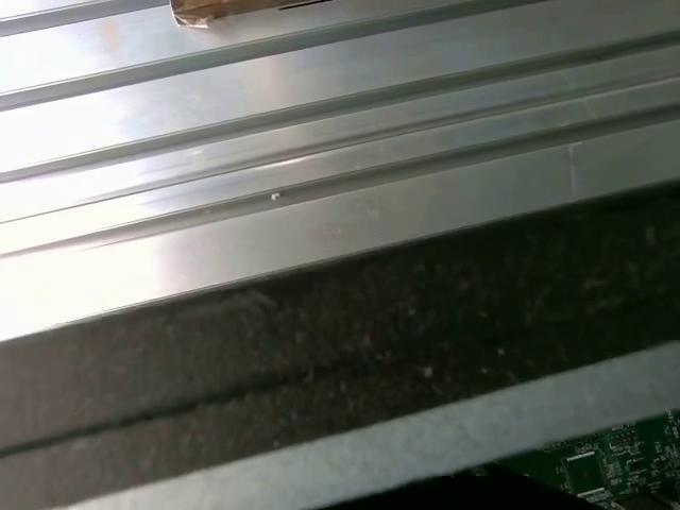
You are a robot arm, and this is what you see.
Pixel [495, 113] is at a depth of 21.9 cm.
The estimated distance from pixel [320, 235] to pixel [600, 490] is 16.8 cm.
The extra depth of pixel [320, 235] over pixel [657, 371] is 17.6 cm.
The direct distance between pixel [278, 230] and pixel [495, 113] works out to 12.8 cm.
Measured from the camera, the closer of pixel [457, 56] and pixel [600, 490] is pixel [600, 490].
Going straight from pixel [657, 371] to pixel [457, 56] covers 22.3 cm.
